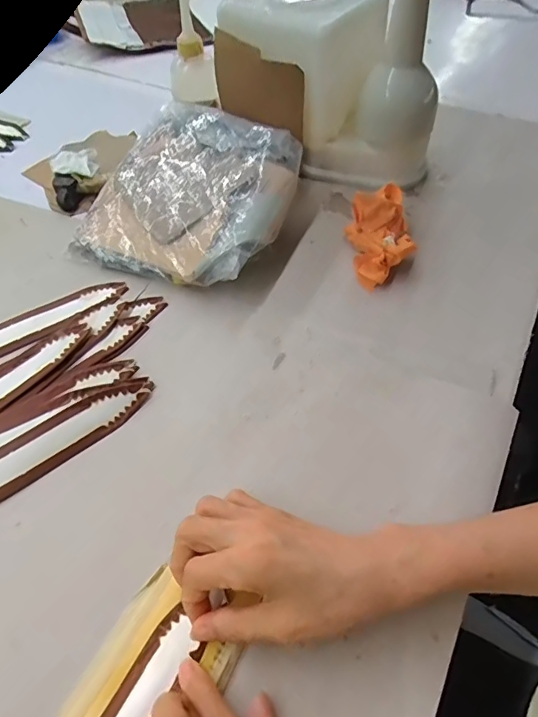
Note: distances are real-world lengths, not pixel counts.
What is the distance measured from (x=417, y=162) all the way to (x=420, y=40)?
0.403 feet

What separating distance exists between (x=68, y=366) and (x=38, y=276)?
15.8cm

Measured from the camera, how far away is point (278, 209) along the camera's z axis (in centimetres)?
49.1

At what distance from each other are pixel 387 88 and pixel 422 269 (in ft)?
0.69

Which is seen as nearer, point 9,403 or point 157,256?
point 9,403

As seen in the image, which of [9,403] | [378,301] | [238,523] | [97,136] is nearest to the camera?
[238,523]

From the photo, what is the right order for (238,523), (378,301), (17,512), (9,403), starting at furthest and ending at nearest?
(378,301) → (9,403) → (17,512) → (238,523)

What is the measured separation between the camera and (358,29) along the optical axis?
19.13 inches

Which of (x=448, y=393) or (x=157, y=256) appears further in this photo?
(x=157, y=256)

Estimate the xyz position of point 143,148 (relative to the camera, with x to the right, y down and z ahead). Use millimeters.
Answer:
(-147, -246, 562)

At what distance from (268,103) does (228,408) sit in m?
0.37

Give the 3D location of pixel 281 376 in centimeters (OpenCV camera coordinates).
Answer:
(1.1, 1.6, 42.1)

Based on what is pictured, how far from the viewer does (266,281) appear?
0.49 m

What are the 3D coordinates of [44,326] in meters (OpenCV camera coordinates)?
(-0.218, -0.031, 0.466)

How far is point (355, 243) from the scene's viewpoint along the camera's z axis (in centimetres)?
50.5

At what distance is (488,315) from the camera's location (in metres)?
0.43

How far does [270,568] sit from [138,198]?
0.42 m

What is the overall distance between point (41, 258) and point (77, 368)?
19.1 cm

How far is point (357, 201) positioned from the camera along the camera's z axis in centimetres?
47.4

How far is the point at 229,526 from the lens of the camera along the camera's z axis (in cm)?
29.1

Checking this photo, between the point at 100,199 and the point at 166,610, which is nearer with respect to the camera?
the point at 166,610

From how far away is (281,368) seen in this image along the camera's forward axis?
42.5 cm

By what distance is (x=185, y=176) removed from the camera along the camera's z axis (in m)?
0.53
